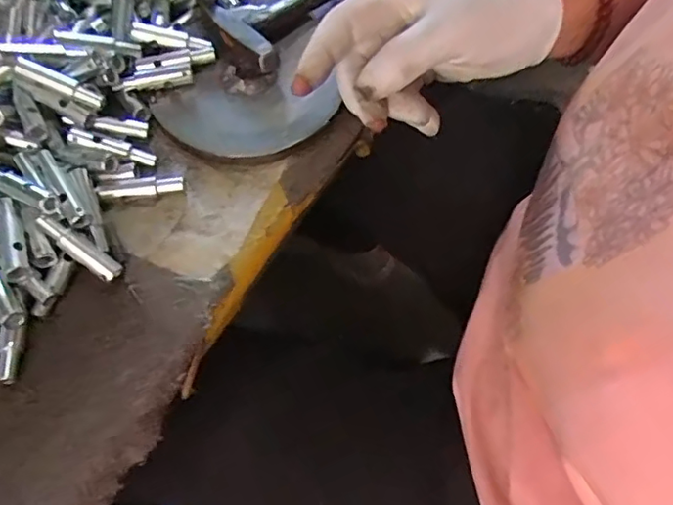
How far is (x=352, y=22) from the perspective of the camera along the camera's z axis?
34.1 cm

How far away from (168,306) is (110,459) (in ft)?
0.263

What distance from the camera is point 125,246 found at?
336 millimetres

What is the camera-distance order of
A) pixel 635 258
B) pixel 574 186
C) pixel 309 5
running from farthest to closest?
1. pixel 309 5
2. pixel 574 186
3. pixel 635 258

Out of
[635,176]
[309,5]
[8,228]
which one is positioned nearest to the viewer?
[635,176]

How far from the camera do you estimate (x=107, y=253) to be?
0.327 metres

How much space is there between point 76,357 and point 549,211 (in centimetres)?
25.4

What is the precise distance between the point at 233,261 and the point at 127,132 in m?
0.111

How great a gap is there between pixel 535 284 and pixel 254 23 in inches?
9.51

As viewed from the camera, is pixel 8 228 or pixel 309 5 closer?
pixel 8 228

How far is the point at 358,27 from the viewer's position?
1.124ft

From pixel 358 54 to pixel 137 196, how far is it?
0.504 feet

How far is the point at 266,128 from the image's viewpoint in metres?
0.366

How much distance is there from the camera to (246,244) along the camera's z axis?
336 mm

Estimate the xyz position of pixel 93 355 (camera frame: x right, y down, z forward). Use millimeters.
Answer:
(-126, 53, 309)

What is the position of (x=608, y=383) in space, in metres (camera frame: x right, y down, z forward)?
(0.104, 0.050, 0.229)

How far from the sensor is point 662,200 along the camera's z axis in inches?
9.07

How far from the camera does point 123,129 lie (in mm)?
365

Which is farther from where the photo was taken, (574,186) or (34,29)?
(34,29)

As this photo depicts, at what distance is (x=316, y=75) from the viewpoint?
340 mm

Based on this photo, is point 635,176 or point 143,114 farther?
point 143,114

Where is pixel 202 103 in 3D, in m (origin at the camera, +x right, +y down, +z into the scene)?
(-0.084, -0.094, 0.376)
